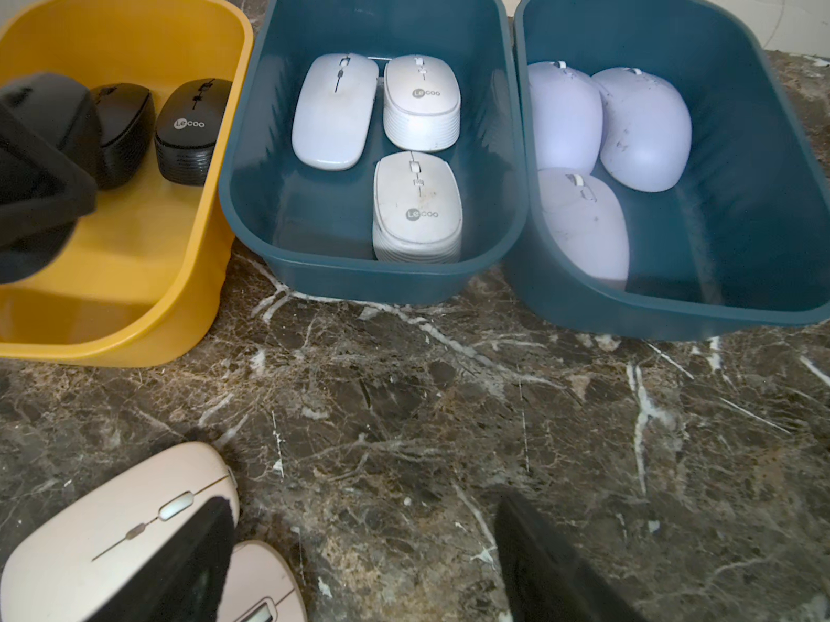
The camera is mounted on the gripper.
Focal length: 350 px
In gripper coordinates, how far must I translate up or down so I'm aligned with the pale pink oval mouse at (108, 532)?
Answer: Down 7.0cm.
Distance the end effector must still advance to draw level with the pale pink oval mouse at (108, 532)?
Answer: Around 4.0cm.
